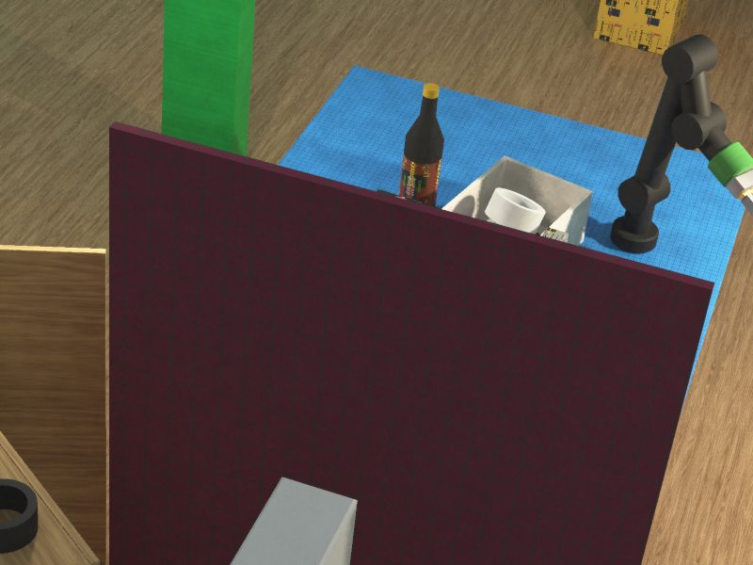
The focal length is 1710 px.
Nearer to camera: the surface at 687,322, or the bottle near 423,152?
The surface at 687,322
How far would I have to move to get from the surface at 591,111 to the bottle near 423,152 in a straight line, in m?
1.94 m
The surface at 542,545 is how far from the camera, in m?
2.84 m
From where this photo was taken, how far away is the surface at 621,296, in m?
2.52 m
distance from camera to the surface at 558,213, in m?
3.41 m
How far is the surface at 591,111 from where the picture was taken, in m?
5.13 m
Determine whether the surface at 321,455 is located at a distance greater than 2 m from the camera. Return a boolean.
True
